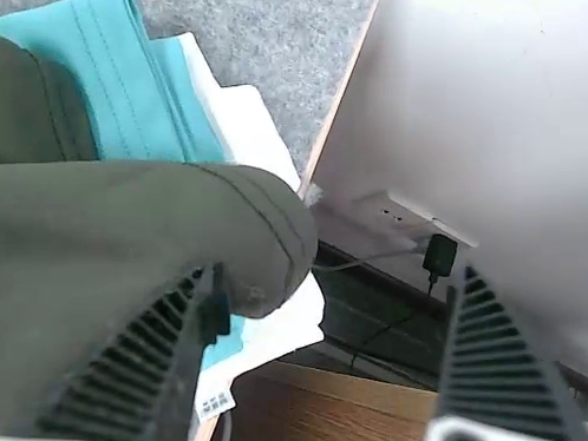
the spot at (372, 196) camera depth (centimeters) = 66
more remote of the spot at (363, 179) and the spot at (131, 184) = spot at (363, 179)
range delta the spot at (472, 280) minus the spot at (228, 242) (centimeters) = -3
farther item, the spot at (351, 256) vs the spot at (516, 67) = spot at (351, 256)
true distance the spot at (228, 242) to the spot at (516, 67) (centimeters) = 30
